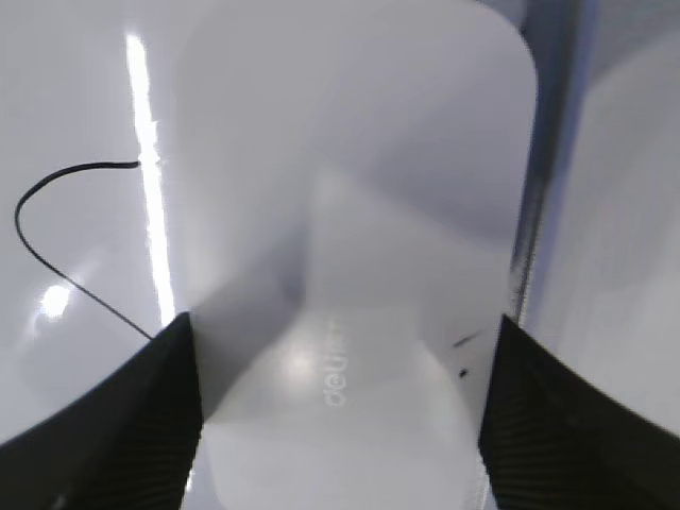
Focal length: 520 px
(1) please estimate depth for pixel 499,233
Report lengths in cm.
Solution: 8.7 centimeters or so.
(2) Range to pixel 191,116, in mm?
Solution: Its depth is about 85 millimeters.
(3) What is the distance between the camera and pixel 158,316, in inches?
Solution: Somewhere near 7.5 inches.
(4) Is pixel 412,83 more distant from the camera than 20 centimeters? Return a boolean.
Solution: False
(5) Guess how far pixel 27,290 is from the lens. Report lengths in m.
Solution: That's 0.202 meters.
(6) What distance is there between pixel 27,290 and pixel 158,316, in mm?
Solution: The distance is about 56 millimeters.
